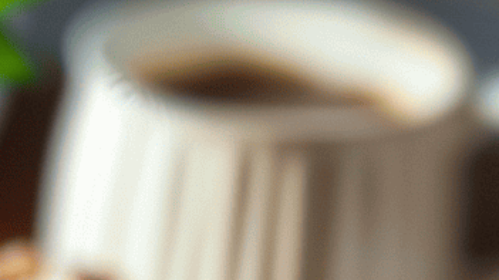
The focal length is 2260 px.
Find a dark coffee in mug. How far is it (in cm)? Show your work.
Location: (256, 84)
Edges: (140, 73), (393, 108)
Apparent size = √((393 - 140)² + (108 - 73)²) = 255 px
Real size ≈ 5.9 cm
Distance from the camera = focal length × real size / apparent size = 2260 × 5.9 / 255 = 52.3 cm
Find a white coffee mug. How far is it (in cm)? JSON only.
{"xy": [297, 184], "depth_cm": 48.6}
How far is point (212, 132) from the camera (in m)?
0.485
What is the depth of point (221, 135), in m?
0.484
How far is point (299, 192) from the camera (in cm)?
48.7
